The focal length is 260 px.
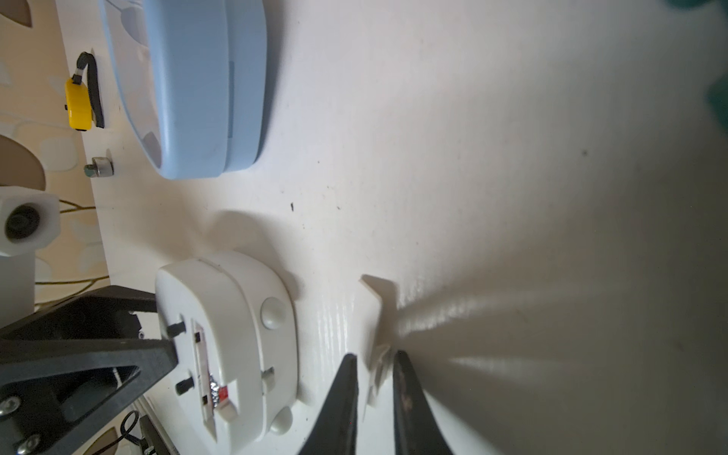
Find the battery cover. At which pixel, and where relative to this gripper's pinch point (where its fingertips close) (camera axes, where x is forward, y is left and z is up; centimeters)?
(378, 304), offset (0.0, -0.3, 2.2)

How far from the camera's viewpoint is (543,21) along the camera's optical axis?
0.187 feet

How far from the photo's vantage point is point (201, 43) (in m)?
0.086

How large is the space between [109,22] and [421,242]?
0.179m

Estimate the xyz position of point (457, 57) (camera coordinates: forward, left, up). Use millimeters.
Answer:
(68, -23, 41)

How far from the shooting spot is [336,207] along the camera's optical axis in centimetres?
10.1

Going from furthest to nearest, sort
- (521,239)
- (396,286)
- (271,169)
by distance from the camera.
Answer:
(271,169) > (396,286) > (521,239)

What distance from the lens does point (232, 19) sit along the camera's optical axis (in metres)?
0.089

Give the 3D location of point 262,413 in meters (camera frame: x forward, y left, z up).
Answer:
(0.126, 0.053, -0.089)

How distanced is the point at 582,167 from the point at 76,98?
1.836 ft

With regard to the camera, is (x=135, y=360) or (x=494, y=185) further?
(x=135, y=360)

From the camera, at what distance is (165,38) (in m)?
0.079

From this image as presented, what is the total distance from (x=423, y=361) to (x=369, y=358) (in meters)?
0.022

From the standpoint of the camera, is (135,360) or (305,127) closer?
(305,127)

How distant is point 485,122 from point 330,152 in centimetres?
5.6

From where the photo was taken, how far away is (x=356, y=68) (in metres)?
0.086

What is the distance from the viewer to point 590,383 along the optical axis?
6.4 centimetres

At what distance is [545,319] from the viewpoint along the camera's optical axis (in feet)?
0.224
